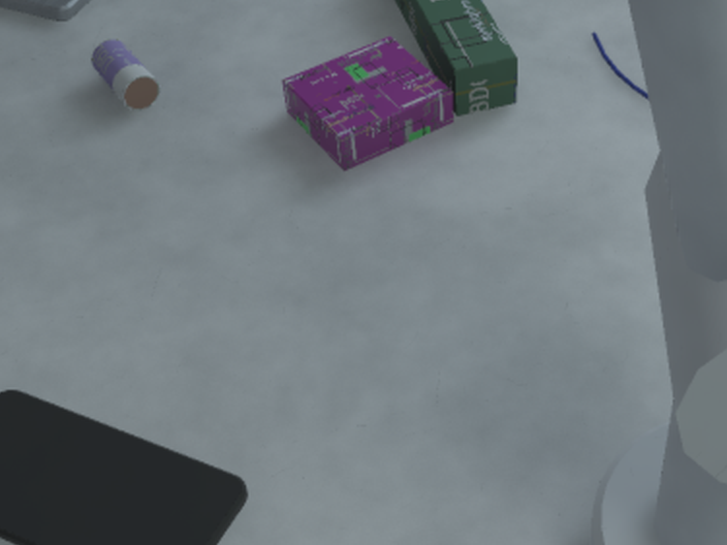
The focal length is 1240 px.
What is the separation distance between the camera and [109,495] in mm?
615

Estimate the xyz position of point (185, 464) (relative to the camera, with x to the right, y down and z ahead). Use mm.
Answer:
(-87, 95, 624)

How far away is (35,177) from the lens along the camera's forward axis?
799 millimetres

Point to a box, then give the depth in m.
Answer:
(367, 101), 0.785 m

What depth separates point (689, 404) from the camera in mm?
394

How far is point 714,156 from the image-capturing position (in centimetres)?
35.0

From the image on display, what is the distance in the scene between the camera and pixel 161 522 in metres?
0.601

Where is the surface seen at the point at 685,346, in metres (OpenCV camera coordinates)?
(0.105, 0.024, 0.397)

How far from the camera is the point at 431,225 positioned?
2.431ft

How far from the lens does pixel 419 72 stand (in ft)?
2.632

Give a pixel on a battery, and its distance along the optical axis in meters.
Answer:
(125,74), 0.826 meters

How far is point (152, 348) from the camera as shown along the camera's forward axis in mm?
691
